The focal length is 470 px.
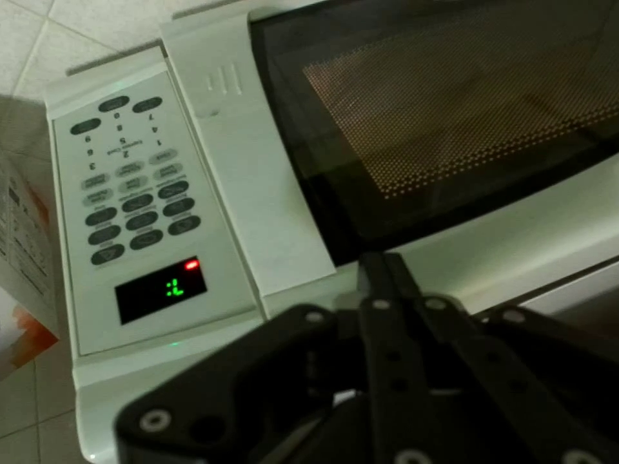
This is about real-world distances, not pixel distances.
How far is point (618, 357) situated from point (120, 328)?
0.17 metres

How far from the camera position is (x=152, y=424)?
0.08 metres

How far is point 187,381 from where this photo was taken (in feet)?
0.31

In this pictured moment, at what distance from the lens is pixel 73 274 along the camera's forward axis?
0.21m

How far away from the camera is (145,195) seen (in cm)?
23.2

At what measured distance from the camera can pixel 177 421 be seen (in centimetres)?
8.4

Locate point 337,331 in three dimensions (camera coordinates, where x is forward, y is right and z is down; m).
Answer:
(0.122, 0.007, 0.026)

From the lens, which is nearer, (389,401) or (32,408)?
(389,401)

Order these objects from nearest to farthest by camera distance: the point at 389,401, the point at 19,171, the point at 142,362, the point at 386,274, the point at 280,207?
the point at 389,401, the point at 386,274, the point at 142,362, the point at 280,207, the point at 19,171

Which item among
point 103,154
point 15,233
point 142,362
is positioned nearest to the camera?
point 142,362

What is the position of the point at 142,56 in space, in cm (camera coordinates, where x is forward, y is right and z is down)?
(30.1, -10.8, -11.3)

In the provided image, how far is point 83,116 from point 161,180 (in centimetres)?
7.8

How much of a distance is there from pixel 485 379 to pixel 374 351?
0.02 meters

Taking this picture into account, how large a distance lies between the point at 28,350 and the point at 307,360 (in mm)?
285

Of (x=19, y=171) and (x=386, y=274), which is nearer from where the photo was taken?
(x=386, y=274)

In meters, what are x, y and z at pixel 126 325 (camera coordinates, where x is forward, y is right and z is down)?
(0.190, -0.074, 0.038)

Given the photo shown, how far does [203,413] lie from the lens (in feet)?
0.28

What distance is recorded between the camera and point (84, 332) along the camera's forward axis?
189 mm

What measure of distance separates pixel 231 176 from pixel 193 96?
66mm

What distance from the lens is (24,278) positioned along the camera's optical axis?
0.31 meters

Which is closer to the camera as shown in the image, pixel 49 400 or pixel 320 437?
pixel 320 437

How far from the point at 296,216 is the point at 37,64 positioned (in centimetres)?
22.4

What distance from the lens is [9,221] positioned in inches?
12.24
